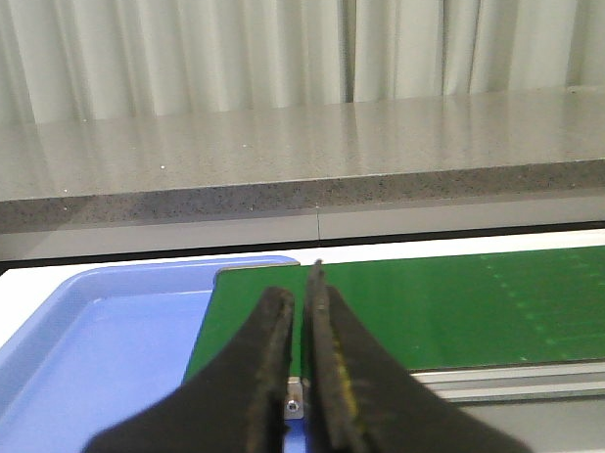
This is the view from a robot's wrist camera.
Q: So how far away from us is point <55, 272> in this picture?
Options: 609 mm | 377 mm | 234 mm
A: 609 mm
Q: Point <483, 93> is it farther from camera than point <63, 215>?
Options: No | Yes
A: Yes
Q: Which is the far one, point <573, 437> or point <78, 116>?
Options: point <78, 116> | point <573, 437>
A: point <78, 116>
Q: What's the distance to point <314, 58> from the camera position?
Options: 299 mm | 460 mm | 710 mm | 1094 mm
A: 1094 mm
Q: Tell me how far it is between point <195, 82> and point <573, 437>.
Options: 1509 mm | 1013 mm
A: 1013 mm
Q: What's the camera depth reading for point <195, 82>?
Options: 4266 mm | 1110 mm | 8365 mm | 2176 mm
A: 1110 mm
